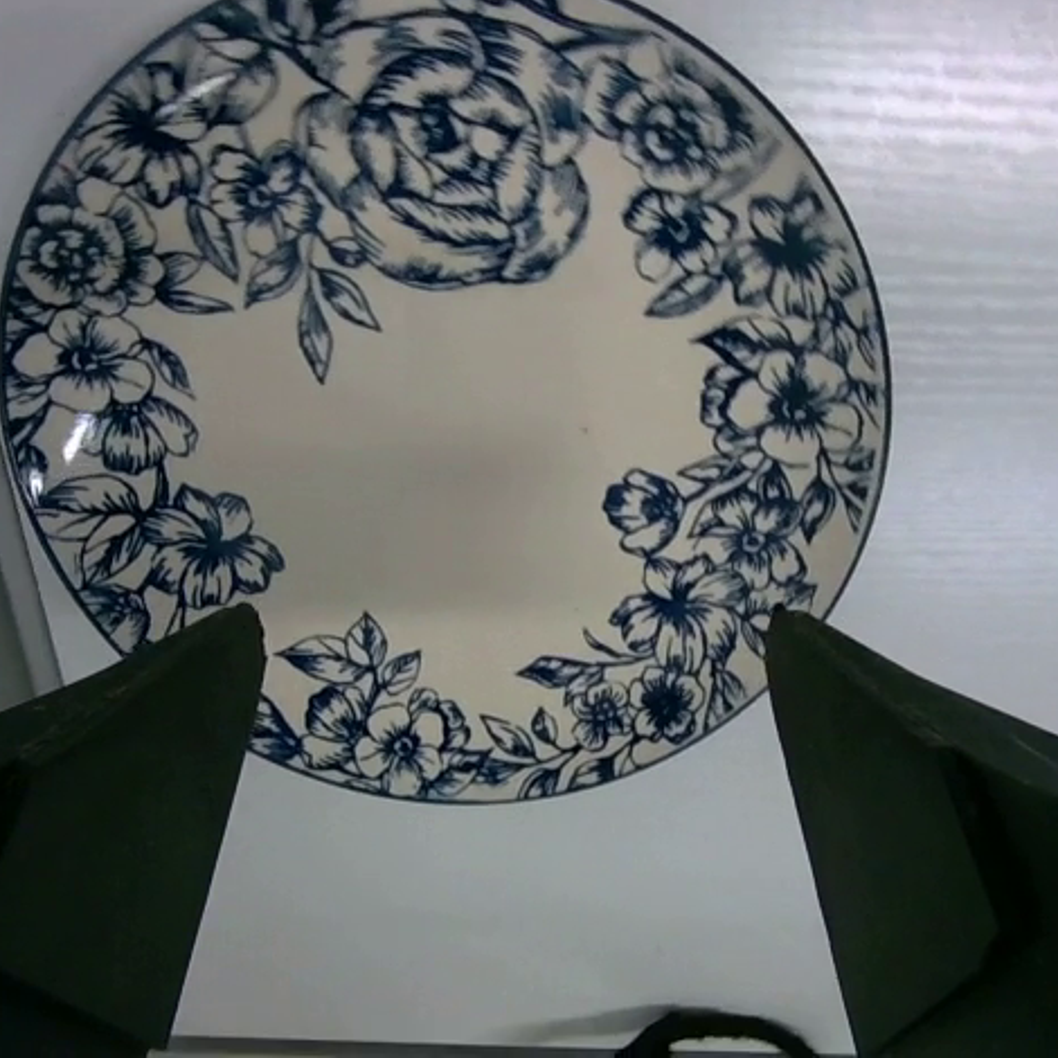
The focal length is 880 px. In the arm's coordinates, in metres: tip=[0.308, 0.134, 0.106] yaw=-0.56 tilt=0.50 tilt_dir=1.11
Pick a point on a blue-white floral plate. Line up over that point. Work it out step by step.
Blue-white floral plate: at (440, 381)
Where the gripper would land: (542, 460)
Offset right in the picture ≈ -0.027 m
Offset up in the picture ≈ 0.022 m
Picture right, in the arm's axes = (cos(yaw), sin(yaw)) = (cos(-0.56), sin(-0.56)) = (0.847, -0.531)
Picture up, in the arm's axes = (-sin(yaw), cos(yaw)) = (0.531, 0.847)
Move = offset right × picture right + offset up × picture up = -0.027 × (0.847, -0.531) + 0.022 × (0.531, 0.847) = (-0.011, 0.033) m
Goal = tip + move = (0.308, 0.134) + (-0.011, 0.033) = (0.297, 0.167) m
Distance to move = √((-0.011)² + 0.033²) = 0.035 m
Lined up already (within 0.02 m)? 0.035 ≥ 0.02, so no
